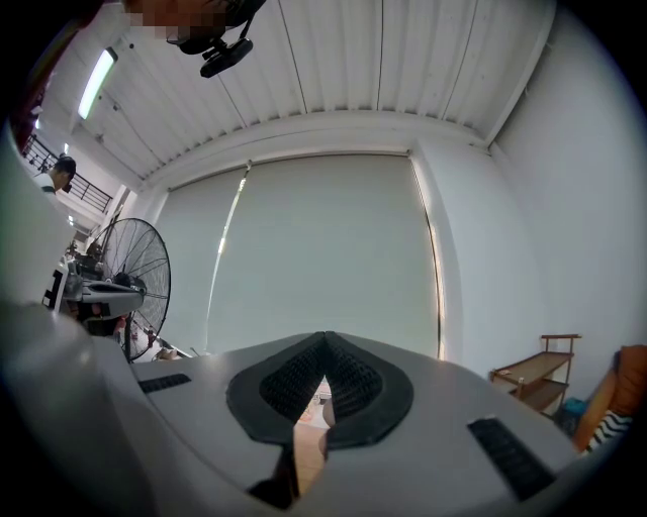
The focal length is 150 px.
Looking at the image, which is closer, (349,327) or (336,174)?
(349,327)

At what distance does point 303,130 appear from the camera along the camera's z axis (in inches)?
49.56

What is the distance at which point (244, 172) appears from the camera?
4.923ft

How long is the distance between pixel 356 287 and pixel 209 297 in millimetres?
1190

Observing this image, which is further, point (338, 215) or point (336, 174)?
point (336, 174)

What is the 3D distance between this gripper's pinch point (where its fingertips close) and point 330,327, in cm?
91.5

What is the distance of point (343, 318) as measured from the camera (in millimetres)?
934

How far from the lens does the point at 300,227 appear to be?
3.843 ft

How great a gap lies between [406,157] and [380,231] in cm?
98.3

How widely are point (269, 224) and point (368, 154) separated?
47.35 inches

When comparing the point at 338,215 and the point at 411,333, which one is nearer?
the point at 411,333

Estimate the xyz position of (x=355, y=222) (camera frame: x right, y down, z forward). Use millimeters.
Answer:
(234, -257, 1134)

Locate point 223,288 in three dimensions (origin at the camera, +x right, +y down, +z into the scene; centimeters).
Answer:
(-81.7, 26.1, 109.2)

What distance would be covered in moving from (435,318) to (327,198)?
1226 mm

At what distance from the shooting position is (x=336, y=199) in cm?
122.0

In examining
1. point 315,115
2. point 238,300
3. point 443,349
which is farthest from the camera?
point 315,115

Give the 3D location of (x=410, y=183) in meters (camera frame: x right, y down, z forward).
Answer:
(0.786, -0.665, 1.202)

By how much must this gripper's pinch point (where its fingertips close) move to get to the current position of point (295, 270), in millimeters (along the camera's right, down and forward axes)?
(-199, 47, 963)

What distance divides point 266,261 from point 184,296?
0.949 meters

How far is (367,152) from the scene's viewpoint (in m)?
1.354

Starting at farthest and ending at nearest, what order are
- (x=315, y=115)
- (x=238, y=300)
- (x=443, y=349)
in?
(x=315, y=115)
(x=238, y=300)
(x=443, y=349)

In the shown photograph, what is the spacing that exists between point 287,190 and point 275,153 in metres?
0.568

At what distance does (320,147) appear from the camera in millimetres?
1384

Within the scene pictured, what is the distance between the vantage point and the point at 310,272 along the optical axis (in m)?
1.053

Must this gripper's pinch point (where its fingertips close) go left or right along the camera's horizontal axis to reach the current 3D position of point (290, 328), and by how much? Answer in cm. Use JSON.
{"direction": "left", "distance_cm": 22.0}

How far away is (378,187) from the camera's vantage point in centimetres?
121.6

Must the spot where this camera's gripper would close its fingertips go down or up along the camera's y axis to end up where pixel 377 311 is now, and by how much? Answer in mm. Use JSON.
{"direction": "down", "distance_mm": 306}
